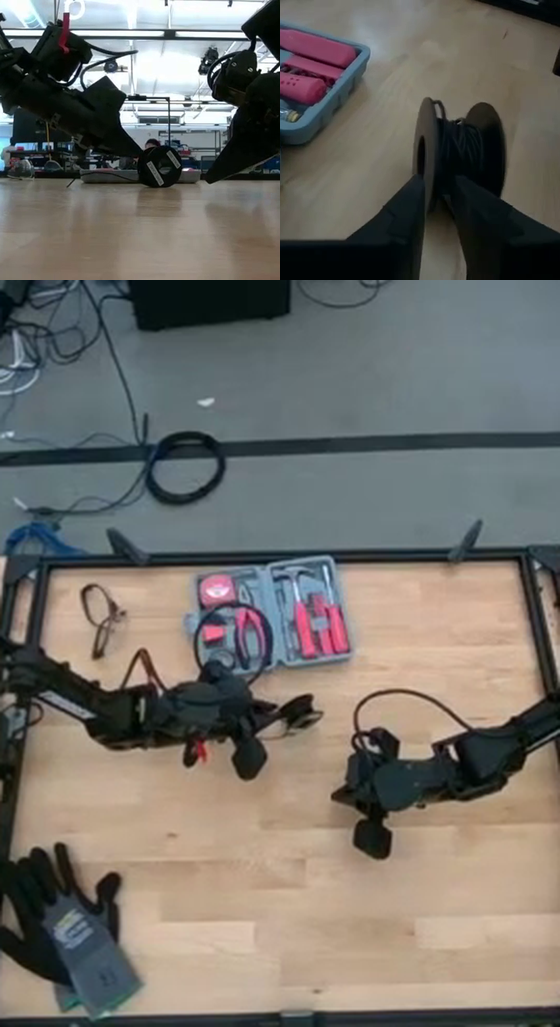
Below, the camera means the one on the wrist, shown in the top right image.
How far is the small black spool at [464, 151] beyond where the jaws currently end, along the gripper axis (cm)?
2 cm.
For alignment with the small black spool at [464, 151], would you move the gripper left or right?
I'm going with right.
